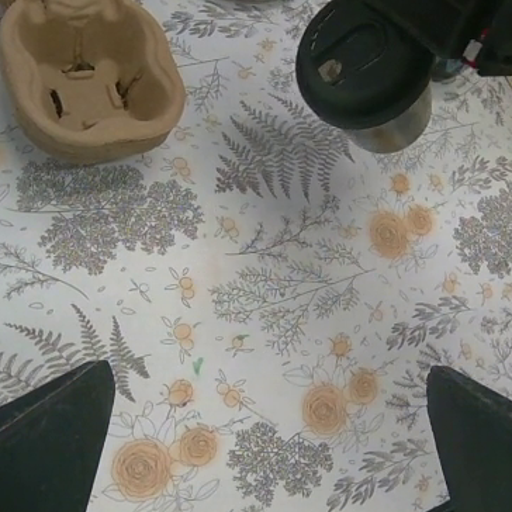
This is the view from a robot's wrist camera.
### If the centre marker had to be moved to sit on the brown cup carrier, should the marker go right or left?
Left

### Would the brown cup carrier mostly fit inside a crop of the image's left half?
Yes

